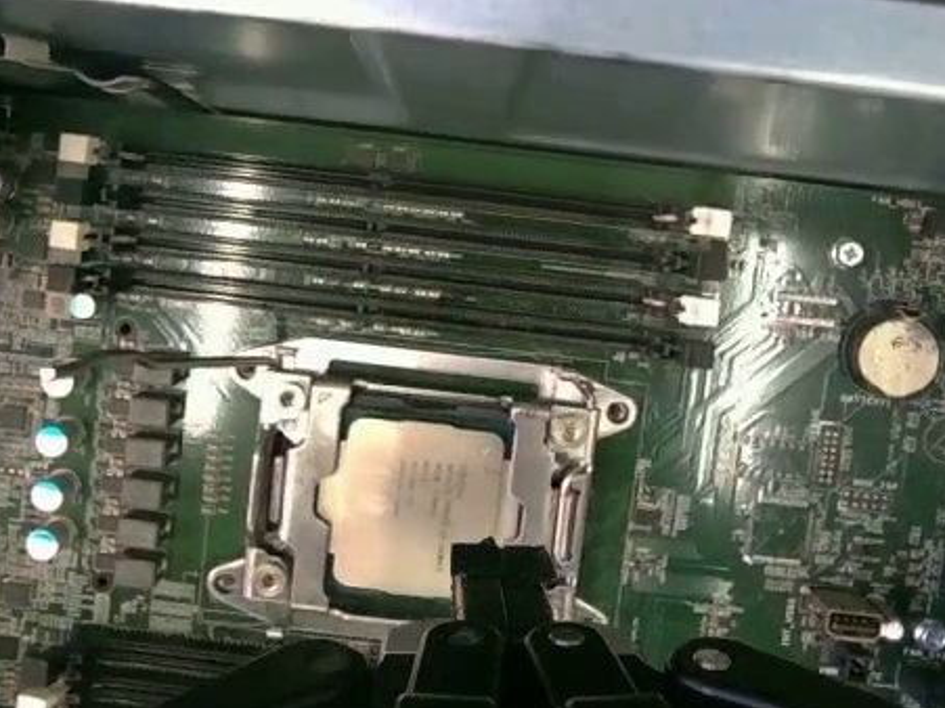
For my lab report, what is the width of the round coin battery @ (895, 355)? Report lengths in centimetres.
Looks like 2.4 cm.

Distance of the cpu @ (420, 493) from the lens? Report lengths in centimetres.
20.6 cm from the camera.

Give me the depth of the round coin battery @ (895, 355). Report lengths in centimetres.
Its depth is about 20.5 cm.

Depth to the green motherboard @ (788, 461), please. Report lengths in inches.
Somewhere near 8.4 in.

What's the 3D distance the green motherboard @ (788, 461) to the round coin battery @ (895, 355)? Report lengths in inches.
It comes to 1.5 in.

